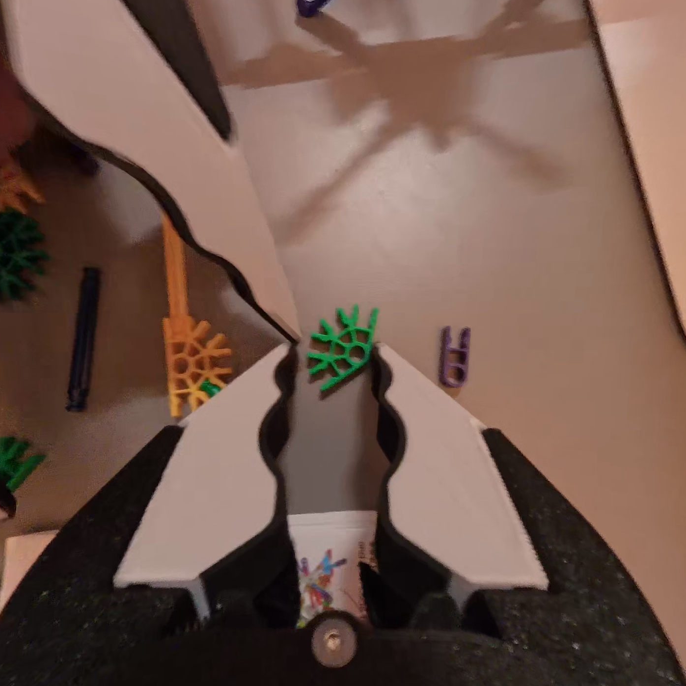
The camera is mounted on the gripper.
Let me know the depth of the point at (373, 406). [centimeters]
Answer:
15
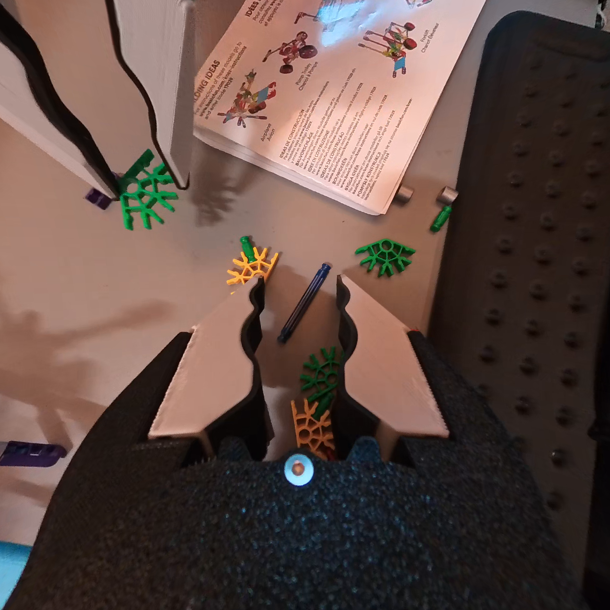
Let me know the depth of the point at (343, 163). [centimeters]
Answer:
16
